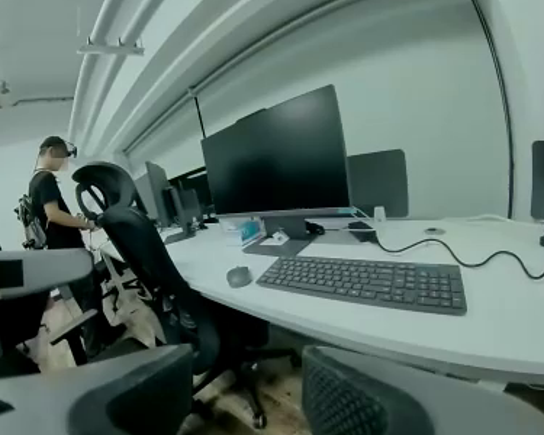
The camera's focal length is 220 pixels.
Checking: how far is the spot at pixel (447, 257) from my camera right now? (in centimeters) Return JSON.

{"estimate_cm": 44.7}

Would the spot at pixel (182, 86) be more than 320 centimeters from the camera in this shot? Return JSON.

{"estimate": false}

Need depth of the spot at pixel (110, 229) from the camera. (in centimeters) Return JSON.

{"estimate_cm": 57.2}

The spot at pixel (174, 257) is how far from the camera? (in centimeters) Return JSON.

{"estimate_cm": 85.5}

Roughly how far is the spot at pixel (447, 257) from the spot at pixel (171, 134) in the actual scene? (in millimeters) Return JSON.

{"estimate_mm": 2162}

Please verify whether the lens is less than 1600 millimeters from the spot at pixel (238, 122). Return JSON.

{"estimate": true}

